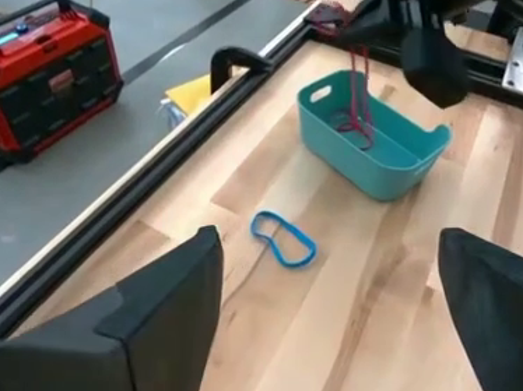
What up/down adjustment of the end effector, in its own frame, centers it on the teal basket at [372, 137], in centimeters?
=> down: 9.3 cm
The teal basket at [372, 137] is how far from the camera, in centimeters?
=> 53.2 cm
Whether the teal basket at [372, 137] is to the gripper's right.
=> yes
